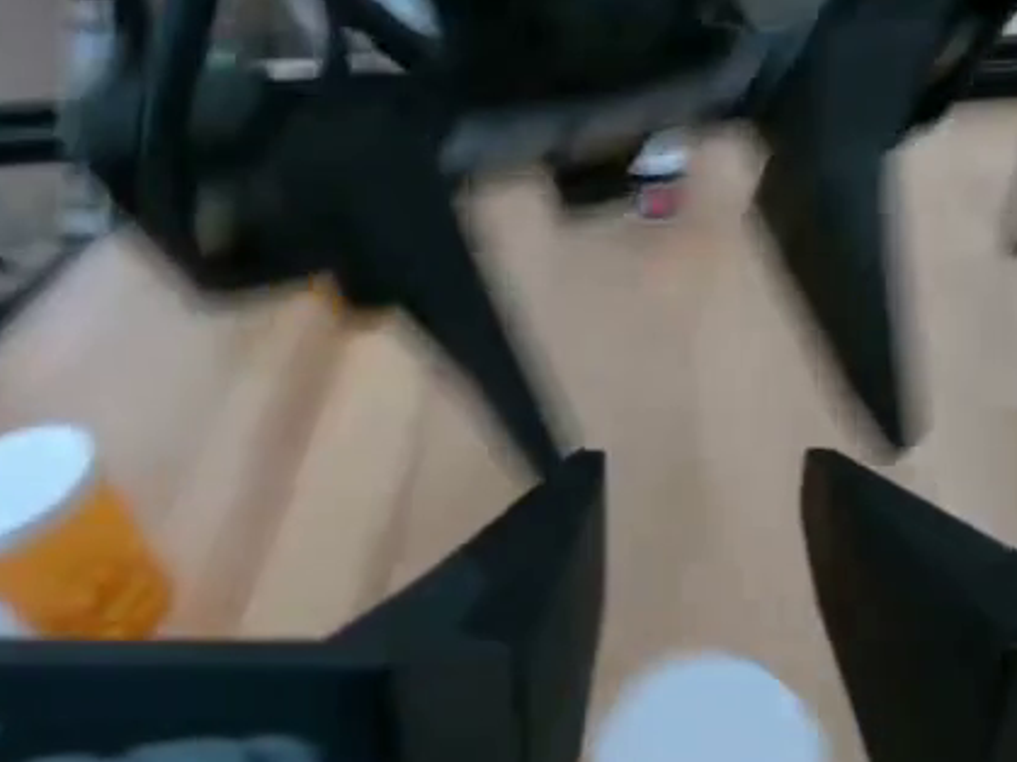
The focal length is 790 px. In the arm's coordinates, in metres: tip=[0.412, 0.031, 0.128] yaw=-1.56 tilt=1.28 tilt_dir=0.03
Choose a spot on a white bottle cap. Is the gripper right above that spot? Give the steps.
White bottle cap: at (712, 724)
Spot straight below the gripper: (707, 736)
Error right in the image ≈ 0.001 m
Error up in the image ≈ 0.002 m
Image right, in the arm's axes = (cos(yaw), sin(yaw)) = (cos(-1.56), sin(-1.56)) = (0.011, -1.000)
Image up, in the arm's axes = (-sin(yaw), cos(yaw)) = (1.000, 0.011)
Move = error right · image right + error up · image up = 0.001 · (0.011, -1.000) + 0.002 · (1.000, 0.011) = (0.002, -0.001) m
New position = tip + move = (0.412, 0.031) + (0.002, -0.001) = (0.414, 0.030) m
Distance to move = √(0.002² + (-0.001)²) = 0.002 m
Lined up (within 0.02 m)? 0.002 < 0.02, so yes
